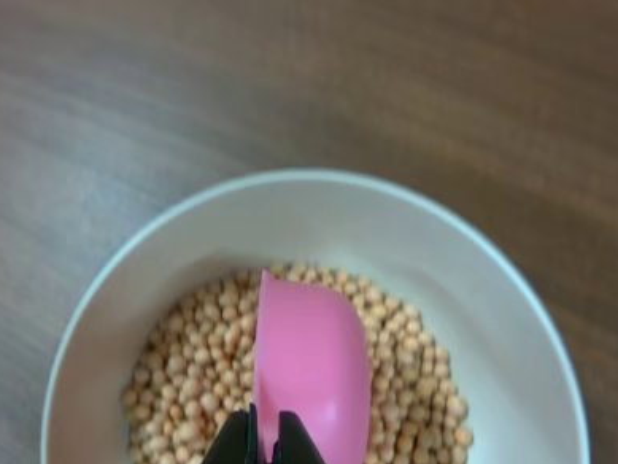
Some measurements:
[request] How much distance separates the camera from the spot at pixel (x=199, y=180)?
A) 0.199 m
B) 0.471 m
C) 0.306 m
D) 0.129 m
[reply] C) 0.306 m
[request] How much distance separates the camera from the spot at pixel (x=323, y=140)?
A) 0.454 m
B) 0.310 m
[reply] B) 0.310 m
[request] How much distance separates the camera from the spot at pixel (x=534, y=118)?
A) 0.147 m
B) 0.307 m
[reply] B) 0.307 m
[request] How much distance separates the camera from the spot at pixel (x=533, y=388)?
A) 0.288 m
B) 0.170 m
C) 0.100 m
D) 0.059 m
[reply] B) 0.170 m
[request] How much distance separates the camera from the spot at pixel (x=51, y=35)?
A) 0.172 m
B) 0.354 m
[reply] B) 0.354 m
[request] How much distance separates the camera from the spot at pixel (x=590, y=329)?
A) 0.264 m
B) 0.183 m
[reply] A) 0.264 m
